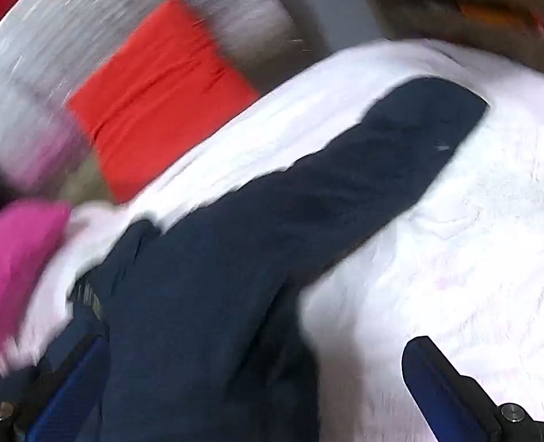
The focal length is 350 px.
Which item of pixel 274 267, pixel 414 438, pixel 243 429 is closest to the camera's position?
pixel 414 438

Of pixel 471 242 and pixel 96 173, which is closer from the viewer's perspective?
pixel 471 242

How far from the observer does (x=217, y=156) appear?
54.8cm

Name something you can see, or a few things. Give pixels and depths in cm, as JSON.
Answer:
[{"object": "blanket", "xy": [533, 264], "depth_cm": 18.3}, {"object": "jacket", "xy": [224, 288], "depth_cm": 26.1}]

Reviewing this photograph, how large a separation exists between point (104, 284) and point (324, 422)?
321 millimetres

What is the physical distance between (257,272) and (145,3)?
2.566 ft

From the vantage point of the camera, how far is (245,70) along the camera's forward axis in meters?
0.865

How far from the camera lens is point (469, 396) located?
7.2 centimetres

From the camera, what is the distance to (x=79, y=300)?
1.340 feet

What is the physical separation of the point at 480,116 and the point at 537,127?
0.188ft

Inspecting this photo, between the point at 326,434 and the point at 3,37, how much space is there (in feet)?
3.416

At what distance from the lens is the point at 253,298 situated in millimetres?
237

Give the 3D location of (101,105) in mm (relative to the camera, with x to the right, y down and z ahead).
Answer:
(-407, -284, 745)

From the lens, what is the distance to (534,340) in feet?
0.513

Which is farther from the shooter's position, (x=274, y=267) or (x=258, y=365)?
(x=274, y=267)

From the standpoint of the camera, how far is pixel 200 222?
1.108 feet

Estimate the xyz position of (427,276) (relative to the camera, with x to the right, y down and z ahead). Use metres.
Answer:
(0.110, 0.038, 0.229)

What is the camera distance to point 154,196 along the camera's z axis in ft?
1.928
